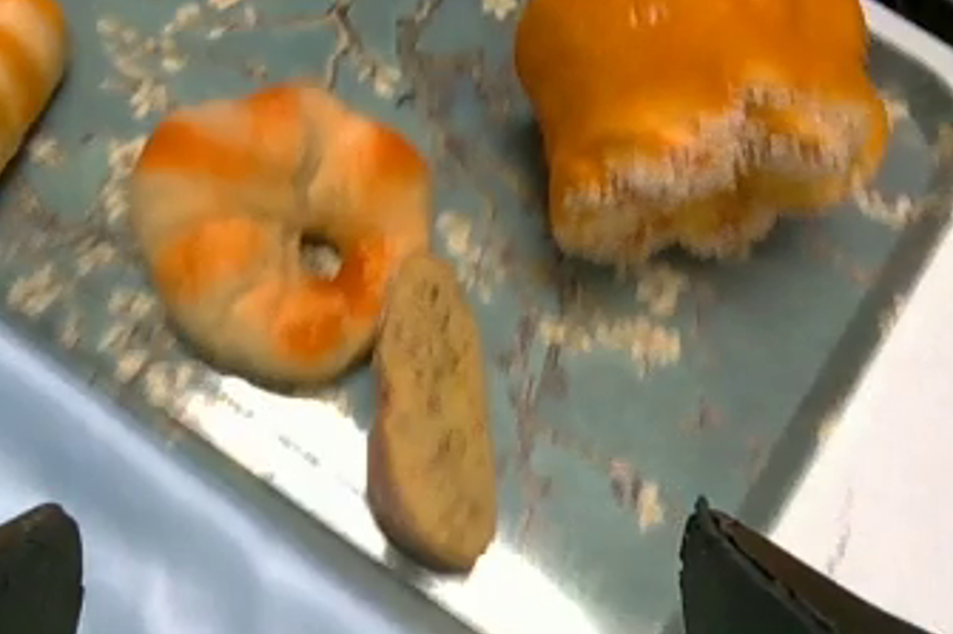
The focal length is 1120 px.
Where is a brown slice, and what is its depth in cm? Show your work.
Position in the image: (430, 413)
Endpoints: (432, 254), (432, 570)
Size in pixels = 570 - 254 = 316 px
Real size ~ 10.9 cm
Depth = focal length * real size / size in pixels = 1120 * 10.9 / 316 = 38.6 cm
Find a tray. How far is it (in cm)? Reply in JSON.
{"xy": [854, 325], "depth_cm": 43.6}
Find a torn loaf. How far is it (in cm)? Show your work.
Position in the image: (695, 66)
Endpoints: (537, 125), (865, 39)
Size in pixels = sqrt((865 - 537)**2 + (125 - 39)**2) = 339 px
Real size ~ 11.0 cm
Depth = focal length * real size / size in pixels = 1120 * 11.0 / 339 = 36.3 cm
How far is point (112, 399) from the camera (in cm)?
40.2
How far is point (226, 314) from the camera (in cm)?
38.2
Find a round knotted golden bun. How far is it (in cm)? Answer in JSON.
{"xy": [277, 231], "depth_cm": 38.7}
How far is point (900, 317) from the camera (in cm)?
44.0
